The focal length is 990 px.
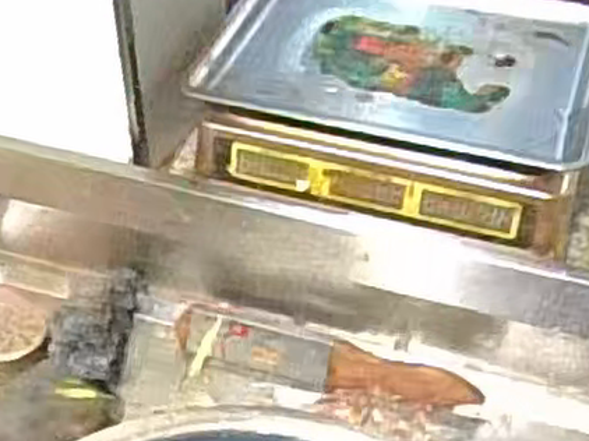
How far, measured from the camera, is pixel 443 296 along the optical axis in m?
0.81

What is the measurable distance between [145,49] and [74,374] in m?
0.28

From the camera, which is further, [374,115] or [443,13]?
[443,13]

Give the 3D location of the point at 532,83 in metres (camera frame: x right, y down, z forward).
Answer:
(0.202, -0.116, 0.838)

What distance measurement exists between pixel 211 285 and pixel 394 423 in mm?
214

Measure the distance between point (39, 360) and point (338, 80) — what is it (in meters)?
0.34

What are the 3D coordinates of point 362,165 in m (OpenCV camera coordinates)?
(0.057, -0.046, 0.830)

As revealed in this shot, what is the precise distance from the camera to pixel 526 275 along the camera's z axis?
2.545 ft

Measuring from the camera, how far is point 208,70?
850 mm

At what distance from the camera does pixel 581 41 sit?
0.87 meters

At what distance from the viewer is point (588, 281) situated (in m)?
0.75

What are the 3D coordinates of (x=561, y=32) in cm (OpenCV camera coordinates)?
(24.3, -17.0, 89.8)

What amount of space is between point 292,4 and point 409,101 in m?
0.17

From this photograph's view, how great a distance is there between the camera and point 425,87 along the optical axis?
850 millimetres

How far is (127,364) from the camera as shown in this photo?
0.87 m

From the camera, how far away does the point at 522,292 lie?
0.78 meters

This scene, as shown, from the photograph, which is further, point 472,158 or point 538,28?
point 538,28

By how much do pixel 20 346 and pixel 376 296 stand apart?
316 millimetres

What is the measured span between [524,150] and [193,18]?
325 mm

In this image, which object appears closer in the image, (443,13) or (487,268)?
(487,268)

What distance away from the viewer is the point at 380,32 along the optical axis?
35.75 inches
